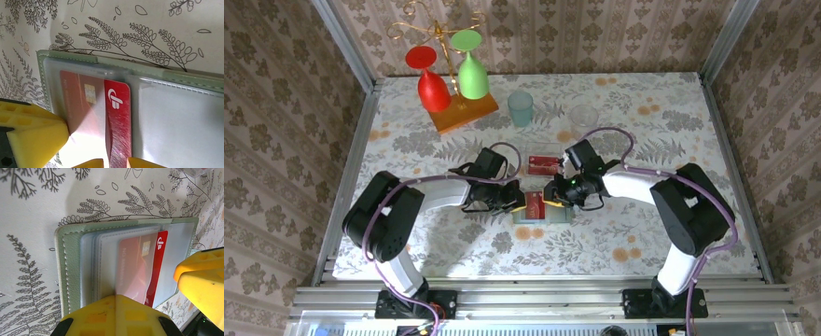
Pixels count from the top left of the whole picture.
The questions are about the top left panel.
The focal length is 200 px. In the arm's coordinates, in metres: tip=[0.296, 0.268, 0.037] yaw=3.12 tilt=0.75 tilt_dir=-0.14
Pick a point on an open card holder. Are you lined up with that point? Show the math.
Open card holder: pixel (192, 79)
Going straight down, the gripper lands at: (138, 149)
Gap right in the image ≈ 0.022 m
Gap up in the image ≈ 0.042 m
Image right, in the arm's axes = (cos(yaw), sin(yaw)) = (cos(3.12), sin(3.12)) = (-1.000, 0.022)
Image up, in the arm's axes = (-sin(yaw), cos(yaw)) = (-0.022, -1.000)
Move = gap right × image right + gap up × image up = 0.022 × (-1.000, 0.022) + 0.042 × (-0.022, -1.000) = (-0.023, -0.042) m
Target = tip + move = (0.296, 0.268) + (-0.023, -0.042) = (0.273, 0.226) m
Distance to move = √((-0.023)² + (-0.042)²) = 0.048 m
Lined up (within 0.02 m)? 0.048 ≥ 0.02, so no
